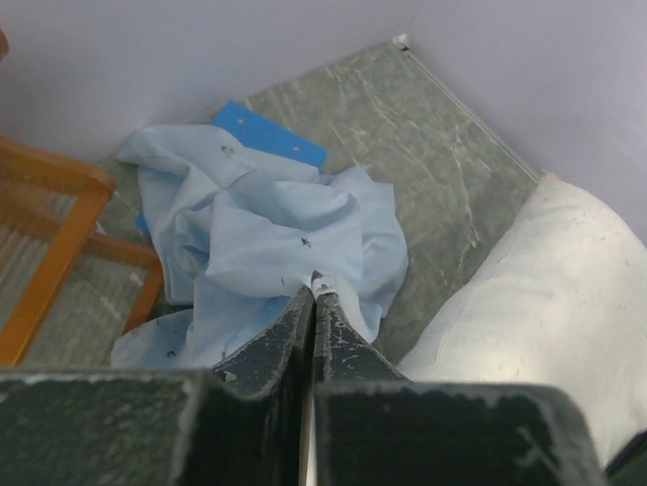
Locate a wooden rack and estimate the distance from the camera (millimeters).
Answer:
(50, 276), 333 millimeters

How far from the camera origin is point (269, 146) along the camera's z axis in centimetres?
61.0

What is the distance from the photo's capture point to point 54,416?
3.2cm

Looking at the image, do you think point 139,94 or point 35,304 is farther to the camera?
point 139,94

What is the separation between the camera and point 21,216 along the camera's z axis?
0.44 metres

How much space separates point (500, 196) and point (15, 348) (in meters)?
0.65

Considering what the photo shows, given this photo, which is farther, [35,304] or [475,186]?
[475,186]

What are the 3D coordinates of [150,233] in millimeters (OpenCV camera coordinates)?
(-192, -11, 488)

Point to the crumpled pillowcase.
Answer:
(252,223)

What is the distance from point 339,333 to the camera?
3.97 inches

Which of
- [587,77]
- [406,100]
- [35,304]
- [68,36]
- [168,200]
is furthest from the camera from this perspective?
[406,100]

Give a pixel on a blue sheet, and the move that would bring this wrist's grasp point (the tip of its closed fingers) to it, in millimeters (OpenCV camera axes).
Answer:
(268, 133), offset (-75, -173, 470)

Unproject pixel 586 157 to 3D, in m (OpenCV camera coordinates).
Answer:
(0.433, -0.140, 0.701)

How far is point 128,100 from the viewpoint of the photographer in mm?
527

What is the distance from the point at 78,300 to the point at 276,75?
1.391 feet

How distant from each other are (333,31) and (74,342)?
56.3cm

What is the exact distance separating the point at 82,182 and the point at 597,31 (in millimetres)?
681

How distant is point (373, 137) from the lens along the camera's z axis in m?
0.69

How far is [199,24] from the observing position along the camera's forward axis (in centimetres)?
51.0

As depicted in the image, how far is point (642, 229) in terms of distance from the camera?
0.69m
